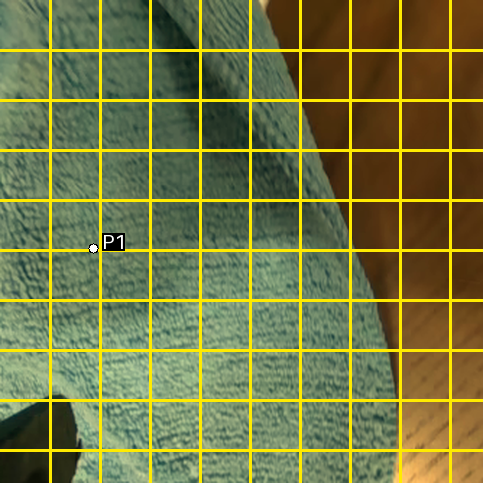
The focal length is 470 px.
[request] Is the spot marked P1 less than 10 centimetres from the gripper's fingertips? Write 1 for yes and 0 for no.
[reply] 1
